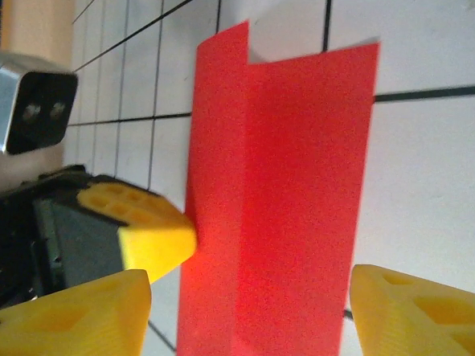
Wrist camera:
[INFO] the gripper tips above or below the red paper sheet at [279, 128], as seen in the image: below
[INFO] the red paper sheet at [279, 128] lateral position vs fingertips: right 2.0 centimeters
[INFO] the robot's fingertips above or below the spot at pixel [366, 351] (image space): above
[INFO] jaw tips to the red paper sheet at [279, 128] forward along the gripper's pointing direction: 10.8 centimeters
